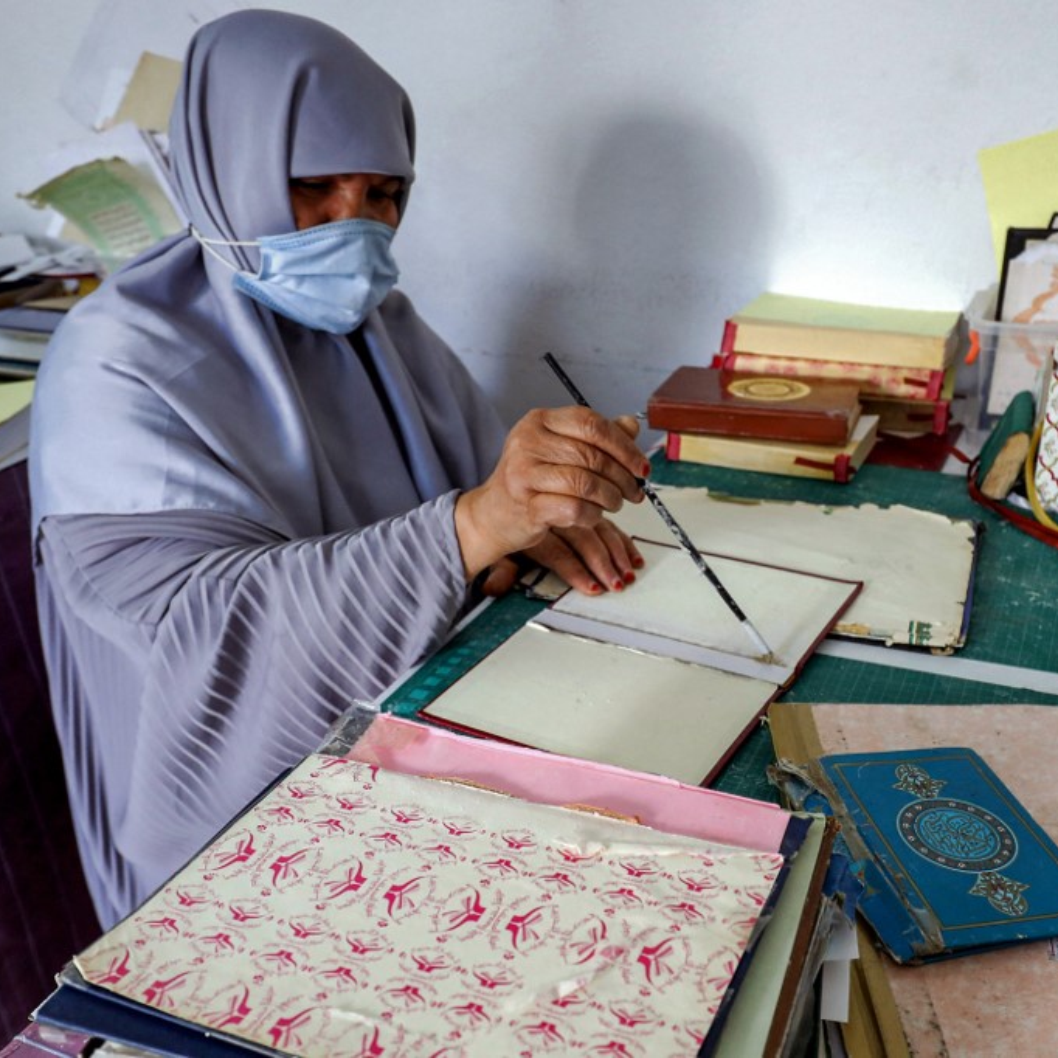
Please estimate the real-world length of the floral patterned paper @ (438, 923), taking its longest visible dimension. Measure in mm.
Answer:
269 mm
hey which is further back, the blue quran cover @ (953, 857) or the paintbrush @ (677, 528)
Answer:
the paintbrush
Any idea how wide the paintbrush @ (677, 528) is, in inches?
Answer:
0.3 in
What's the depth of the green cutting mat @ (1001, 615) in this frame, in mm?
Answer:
939 mm
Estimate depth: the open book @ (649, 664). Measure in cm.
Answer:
85.4 cm
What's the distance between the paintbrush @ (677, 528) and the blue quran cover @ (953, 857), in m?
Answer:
0.318 m
